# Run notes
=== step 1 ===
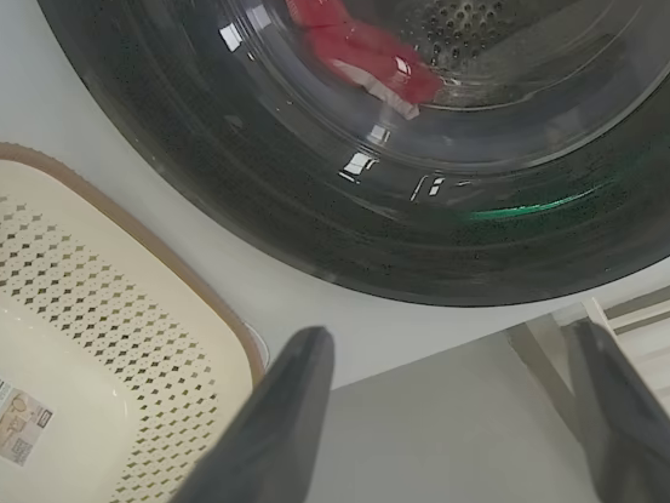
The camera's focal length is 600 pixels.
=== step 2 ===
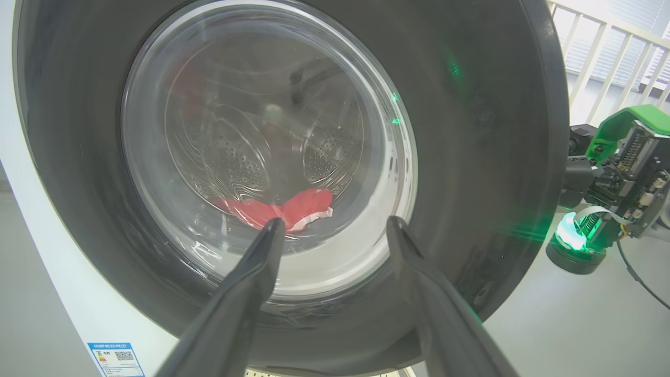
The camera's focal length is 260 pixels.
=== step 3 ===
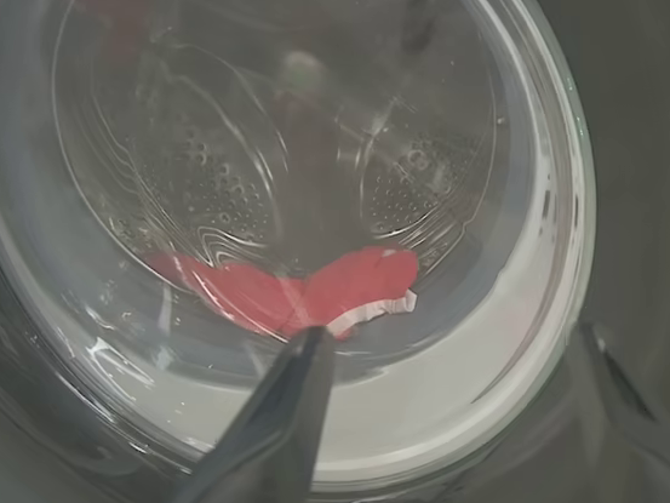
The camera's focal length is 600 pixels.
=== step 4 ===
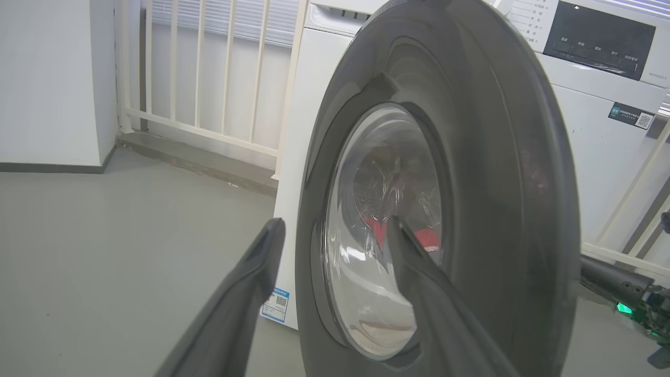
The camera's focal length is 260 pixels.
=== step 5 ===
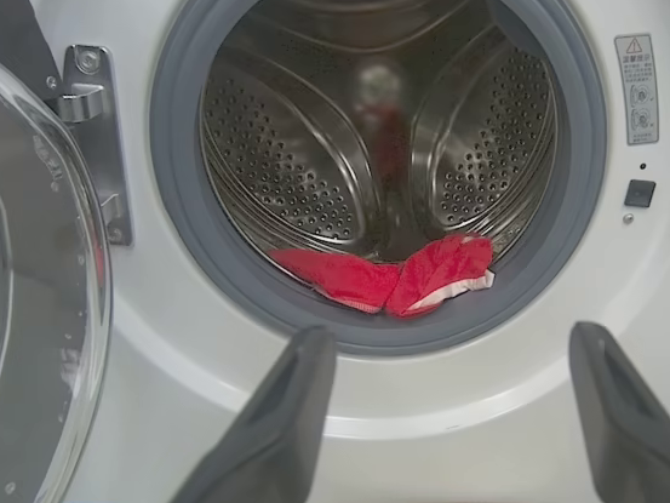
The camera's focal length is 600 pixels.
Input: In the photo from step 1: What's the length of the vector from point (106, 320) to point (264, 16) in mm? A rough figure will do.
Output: 297 mm.
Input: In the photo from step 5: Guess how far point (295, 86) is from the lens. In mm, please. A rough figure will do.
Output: 740 mm.
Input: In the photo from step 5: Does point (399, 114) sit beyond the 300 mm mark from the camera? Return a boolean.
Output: True
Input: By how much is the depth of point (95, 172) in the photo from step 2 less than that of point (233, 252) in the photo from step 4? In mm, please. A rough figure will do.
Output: 635 mm.
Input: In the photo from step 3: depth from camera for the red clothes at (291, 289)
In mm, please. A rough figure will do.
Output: 437 mm.
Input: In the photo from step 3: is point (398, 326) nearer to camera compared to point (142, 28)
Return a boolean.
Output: False
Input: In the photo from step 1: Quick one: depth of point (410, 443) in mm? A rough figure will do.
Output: 965 mm.
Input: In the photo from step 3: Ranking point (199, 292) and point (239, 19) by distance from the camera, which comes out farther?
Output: Point (199, 292).
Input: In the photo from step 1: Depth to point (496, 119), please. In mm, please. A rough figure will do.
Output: 410 mm.
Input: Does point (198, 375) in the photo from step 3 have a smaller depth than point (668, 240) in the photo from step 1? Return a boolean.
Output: False
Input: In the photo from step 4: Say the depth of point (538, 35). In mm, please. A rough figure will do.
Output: 374 mm.
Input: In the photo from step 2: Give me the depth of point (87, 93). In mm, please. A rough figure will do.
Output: 245 mm.
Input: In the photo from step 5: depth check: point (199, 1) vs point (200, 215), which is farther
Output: Point (200, 215).
